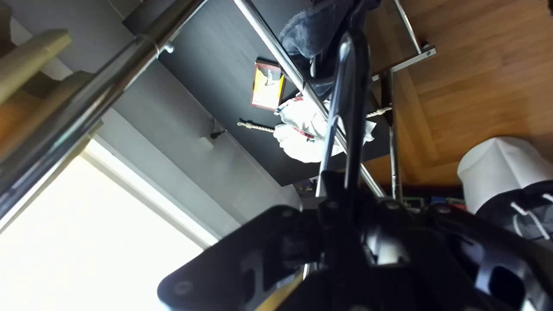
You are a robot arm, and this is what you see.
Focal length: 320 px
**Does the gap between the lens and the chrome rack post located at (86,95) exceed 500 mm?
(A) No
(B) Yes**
A

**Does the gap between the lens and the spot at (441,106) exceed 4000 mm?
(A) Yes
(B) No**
B

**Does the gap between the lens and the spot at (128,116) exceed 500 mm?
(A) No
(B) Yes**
B

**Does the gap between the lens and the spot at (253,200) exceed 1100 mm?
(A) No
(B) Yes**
B

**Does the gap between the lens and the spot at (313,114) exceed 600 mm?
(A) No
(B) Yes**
B

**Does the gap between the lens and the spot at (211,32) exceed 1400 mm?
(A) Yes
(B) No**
B

